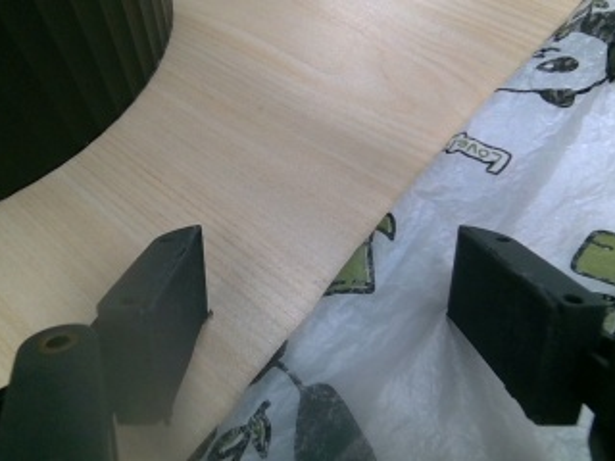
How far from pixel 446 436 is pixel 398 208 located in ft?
0.21

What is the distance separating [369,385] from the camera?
0.336ft

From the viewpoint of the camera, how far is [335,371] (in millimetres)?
104

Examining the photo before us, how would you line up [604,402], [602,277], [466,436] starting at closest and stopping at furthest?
[604,402] → [466,436] → [602,277]

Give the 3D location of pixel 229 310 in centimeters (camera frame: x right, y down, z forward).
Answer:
(-2.1, 2.1, 11.1)

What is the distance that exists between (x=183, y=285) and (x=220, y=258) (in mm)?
38

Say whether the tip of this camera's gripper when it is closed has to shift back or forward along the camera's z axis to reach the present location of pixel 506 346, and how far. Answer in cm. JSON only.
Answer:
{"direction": "back", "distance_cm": 3.6}

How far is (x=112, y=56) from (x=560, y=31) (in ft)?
0.54

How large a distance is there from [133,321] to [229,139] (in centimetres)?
8.9

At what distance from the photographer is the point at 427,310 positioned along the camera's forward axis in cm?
11.3

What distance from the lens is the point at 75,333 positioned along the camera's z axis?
6.1cm

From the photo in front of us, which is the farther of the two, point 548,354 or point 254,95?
point 254,95

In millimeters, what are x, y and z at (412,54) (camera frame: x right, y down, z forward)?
(41, -69, 164)

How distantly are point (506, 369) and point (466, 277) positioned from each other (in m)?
0.02

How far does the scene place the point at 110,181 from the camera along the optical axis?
5.13 inches

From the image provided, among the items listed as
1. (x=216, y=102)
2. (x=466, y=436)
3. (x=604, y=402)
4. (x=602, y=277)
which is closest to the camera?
(x=604, y=402)

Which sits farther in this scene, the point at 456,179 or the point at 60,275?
the point at 456,179

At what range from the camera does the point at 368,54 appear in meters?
0.16

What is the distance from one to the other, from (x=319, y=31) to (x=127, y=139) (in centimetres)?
8.8

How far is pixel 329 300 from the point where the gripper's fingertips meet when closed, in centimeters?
1.1

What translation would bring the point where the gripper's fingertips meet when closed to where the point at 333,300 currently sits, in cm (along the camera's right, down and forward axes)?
(0.3, 1.1, 0.1)

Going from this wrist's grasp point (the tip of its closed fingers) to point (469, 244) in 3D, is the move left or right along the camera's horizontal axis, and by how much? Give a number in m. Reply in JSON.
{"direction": "right", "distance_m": 0.030}

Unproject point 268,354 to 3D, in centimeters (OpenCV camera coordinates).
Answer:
(-1.0, 3.2, 10.6)

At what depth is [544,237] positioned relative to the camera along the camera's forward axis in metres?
0.12

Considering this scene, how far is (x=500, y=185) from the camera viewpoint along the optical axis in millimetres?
133

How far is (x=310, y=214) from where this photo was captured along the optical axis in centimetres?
12.7

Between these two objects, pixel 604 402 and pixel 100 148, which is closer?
pixel 604 402
